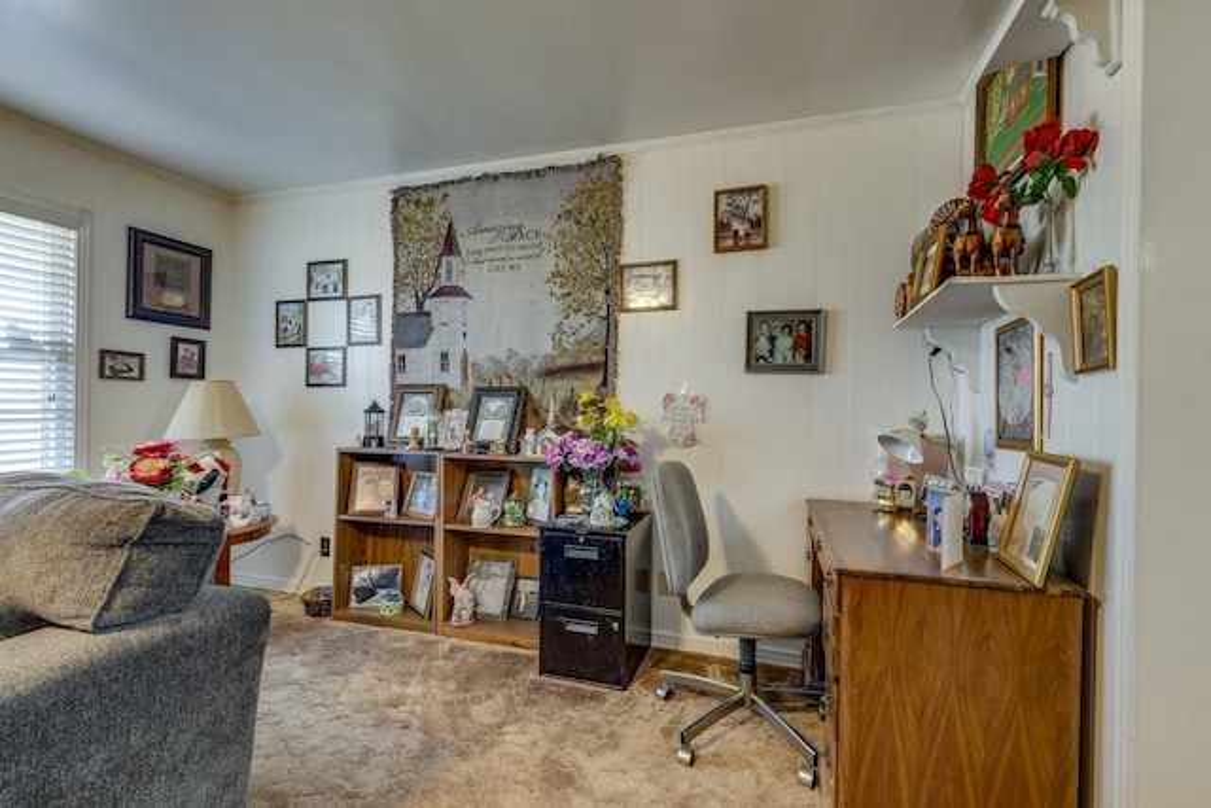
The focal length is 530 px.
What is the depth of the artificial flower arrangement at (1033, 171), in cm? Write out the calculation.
Opposite edges: (967, 197), (1099, 136)
Physical size ~ 38.2 cm
Size in the image = sqrt((1099 - 967)**2 + (197 - 136)**2) = 145 px
Depth = focal length * physical size / size in the image = 530 * 38.2 / 145 = 139.6 cm
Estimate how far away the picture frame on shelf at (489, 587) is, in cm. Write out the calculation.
Opposite edges: (492, 554), (492, 620)
Physical size ~ 35.6 cm
Size in the image = 620 - 554 = 66 px
Depth = focal length * physical size / size in the image = 530 * 35.6 / 66 = 285.9 cm
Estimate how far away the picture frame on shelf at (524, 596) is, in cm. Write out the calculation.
Opposite edges: (528, 577), (523, 620)
Physical size ~ 23.0 cm
Size in the image = sqrt((528 - 523)**2 + (620 - 577)**2) = 43 px
Depth = focal length * physical size / size in the image = 530 * 23.0 / 43 = 283.5 cm
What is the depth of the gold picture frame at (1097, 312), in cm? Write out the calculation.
Opposite edges: (1097, 269), (1096, 372)
Physical size ~ 24.4 cm
Size in the image = sqrt((1097 - 1096)**2 + (372 - 269)**2) = 103 px
Depth = focal length * physical size / size in the image = 530 * 24.4 / 103 = 125.6 cm
